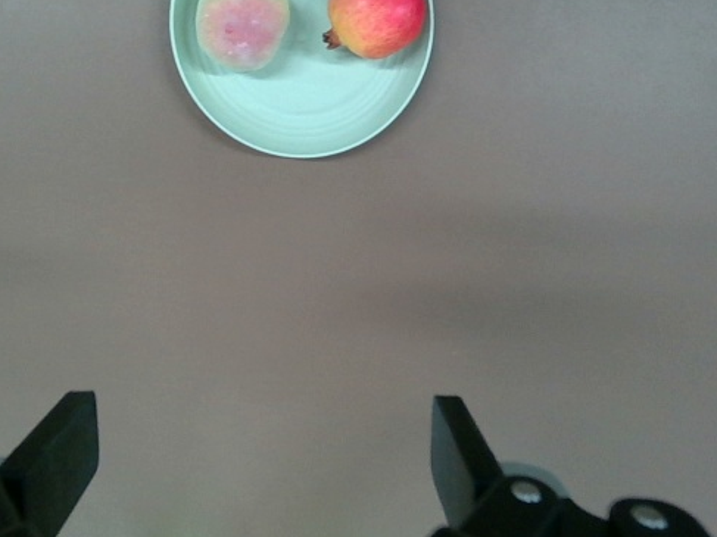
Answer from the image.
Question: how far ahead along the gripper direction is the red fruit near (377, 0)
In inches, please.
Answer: About 11.7 in, forward only.

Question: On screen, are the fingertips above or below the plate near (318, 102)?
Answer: The fingertips appear below the plate near (318, 102) in the image.

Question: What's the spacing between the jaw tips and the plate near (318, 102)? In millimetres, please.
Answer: 390 mm, roughly.

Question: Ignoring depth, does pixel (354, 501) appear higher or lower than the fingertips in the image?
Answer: Pixel (354, 501) is lower in the image.

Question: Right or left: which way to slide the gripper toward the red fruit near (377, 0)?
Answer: Right!

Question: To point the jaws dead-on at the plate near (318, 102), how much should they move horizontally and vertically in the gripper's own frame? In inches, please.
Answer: It's 1.0 in to the right and 4.2 in up.

